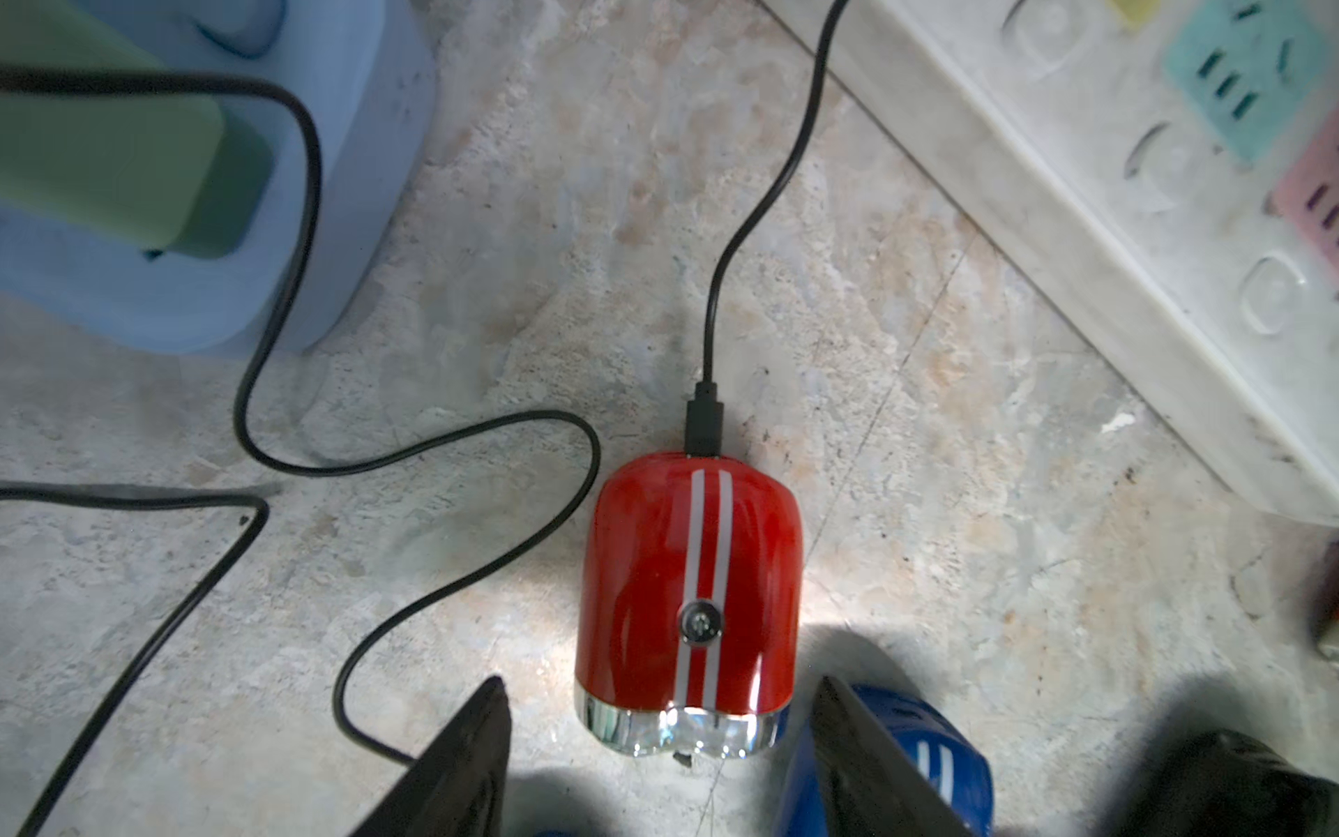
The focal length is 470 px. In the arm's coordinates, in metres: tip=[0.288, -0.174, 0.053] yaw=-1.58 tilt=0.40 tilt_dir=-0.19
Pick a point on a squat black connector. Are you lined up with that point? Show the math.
Squat black connector: at (704, 424)
Spot straight below the gripper: (659, 676)
Gap right in the picture ≈ 0.013 m
Gap up in the picture ≈ 0.049 m
Picture right, in the arm's axes = (cos(yaw), sin(yaw)) = (cos(-1.58), sin(-1.58)) = (-0.009, -1.000)
Picture up, in the arm's axes = (-sin(yaw), cos(yaw)) = (1.000, -0.009)
Move = gap right × picture right + gap up × picture up = 0.013 × (-0.009, -1.000) + 0.049 × (1.000, -0.009) = (0.049, -0.013) m
Goal = tip + move = (0.288, -0.174) + (0.049, -0.013) = (0.337, -0.187) m
Distance to move = √(0.049² + (-0.013)²) = 0.051 m
Lined up (within 0.02 m)? 0.051 ≥ 0.02, so no
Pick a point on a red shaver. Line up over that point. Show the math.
Red shaver: at (687, 580)
Spot straight below the gripper: (659, 676)
Gap right in the picture ≈ 0.006 m
Gap up in the picture ≈ 0.019 m
Picture right, in the arm's axes = (cos(yaw), sin(yaw)) = (cos(-1.58), sin(-1.58)) = (-0.009, -1.000)
Picture up, in the arm's axes = (-sin(yaw), cos(yaw)) = (1.000, -0.009)
Move = gap right × picture right + gap up × picture up = 0.006 × (-0.009, -1.000) + 0.019 × (1.000, -0.009) = (0.019, -0.006) m
Goal = tip + move = (0.288, -0.174) + (0.019, -0.006) = (0.307, -0.180) m
Distance to move = √(0.019² + (-0.006)²) = 0.01992 m
Lined up already (within 0.02 m)? 0.01992 < 0.02, so yes
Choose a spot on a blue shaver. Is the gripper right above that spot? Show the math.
Blue shaver: at (963, 771)
Spot straight below the gripper: (659, 676)
Gap right in the picture ≈ 0.080 m
Gap up in the picture ≈ -0.035 m
Picture right, in the arm's axes = (cos(yaw), sin(yaw)) = (cos(-1.58), sin(-1.58)) = (-0.009, -1.000)
Picture up, in the arm's axes = (-sin(yaw), cos(yaw)) = (1.000, -0.009)
Move = gap right × picture right + gap up × picture up = 0.080 × (-0.009, -1.000) + (-0.035) × (1.000, -0.009) = (-0.036, -0.080) m
Goal = tip + move = (0.288, -0.174) + (-0.036, -0.080) = (0.252, -0.254) m
Distance to move = √((-0.036)² + (-0.080)²) = 0.088 m
Lined up (within 0.02 m)? 0.088 ≥ 0.02, so no
